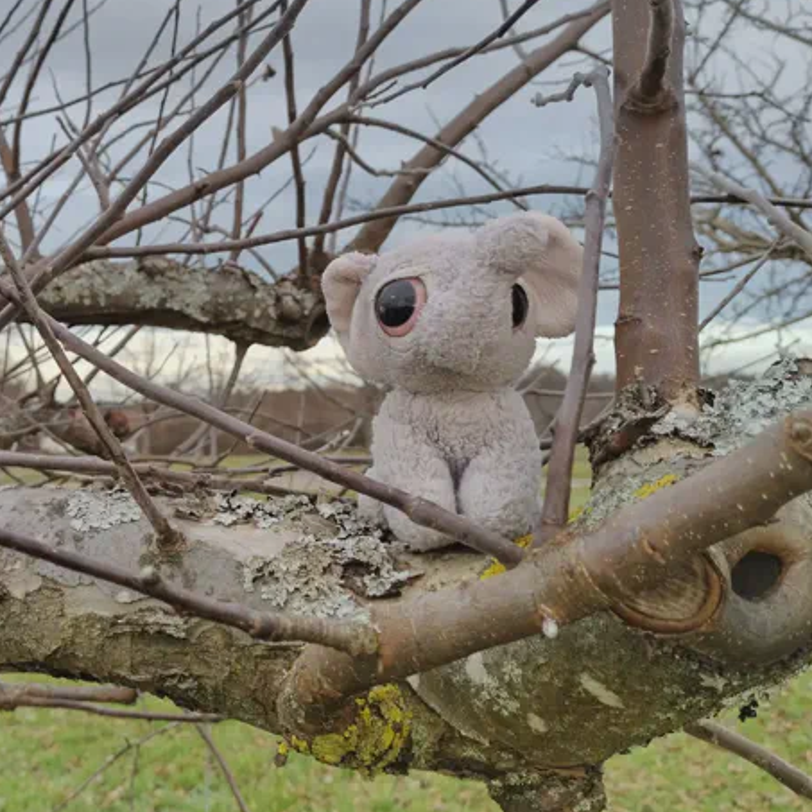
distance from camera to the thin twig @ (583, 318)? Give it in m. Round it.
0.53 m
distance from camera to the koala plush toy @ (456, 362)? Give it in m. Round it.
0.63 m
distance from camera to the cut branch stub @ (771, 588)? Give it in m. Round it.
0.48 m
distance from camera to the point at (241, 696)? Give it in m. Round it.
0.62 m
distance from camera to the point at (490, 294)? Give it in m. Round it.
0.63 m
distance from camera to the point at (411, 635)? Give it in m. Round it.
0.45 m
